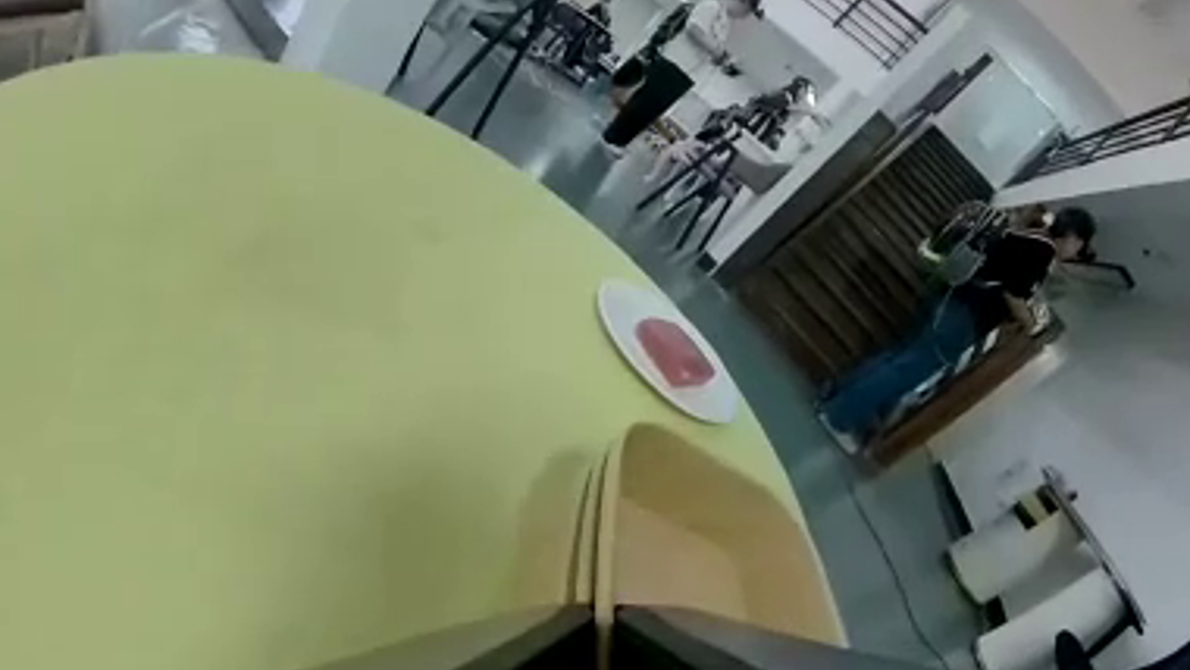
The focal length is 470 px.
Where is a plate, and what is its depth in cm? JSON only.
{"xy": [627, 308], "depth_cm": 37.4}
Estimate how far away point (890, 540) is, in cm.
185.1
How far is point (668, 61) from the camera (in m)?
2.978
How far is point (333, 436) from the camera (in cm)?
15.8
